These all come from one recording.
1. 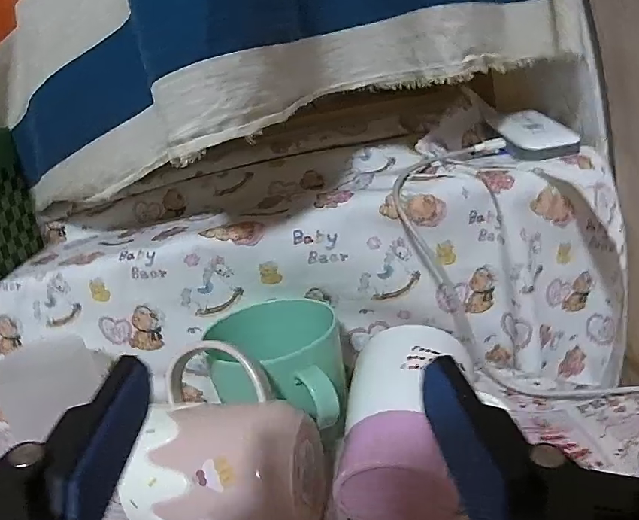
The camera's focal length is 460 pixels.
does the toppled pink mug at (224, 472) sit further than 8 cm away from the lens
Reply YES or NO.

YES

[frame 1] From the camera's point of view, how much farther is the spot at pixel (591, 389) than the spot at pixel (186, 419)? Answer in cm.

About 8.2 cm

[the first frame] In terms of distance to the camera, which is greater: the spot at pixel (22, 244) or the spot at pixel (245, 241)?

The spot at pixel (22, 244)

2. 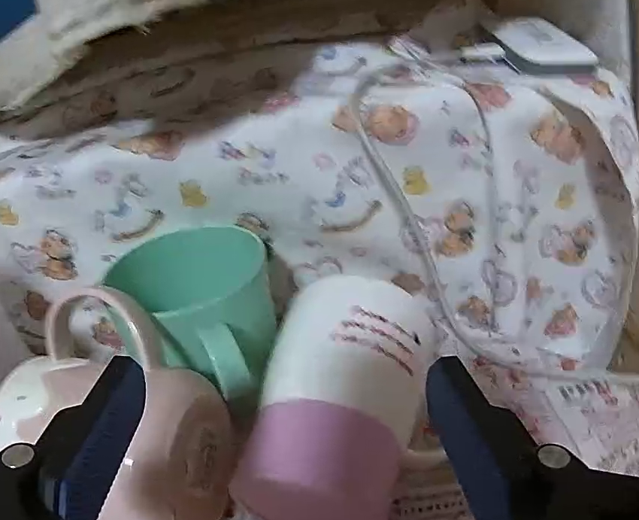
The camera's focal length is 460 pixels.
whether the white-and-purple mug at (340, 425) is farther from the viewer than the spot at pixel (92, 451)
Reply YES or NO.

YES

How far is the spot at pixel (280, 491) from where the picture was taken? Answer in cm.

About 15.3 cm

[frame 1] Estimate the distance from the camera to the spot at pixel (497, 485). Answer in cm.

About 7.2 cm

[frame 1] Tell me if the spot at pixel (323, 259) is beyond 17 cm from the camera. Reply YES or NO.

YES

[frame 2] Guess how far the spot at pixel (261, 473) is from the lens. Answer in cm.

About 15.3 cm

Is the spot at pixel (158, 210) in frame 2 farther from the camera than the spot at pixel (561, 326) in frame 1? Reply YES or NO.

NO

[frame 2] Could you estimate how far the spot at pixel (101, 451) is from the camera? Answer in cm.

About 8.0 cm

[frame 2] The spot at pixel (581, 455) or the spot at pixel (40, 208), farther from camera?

The spot at pixel (40, 208)

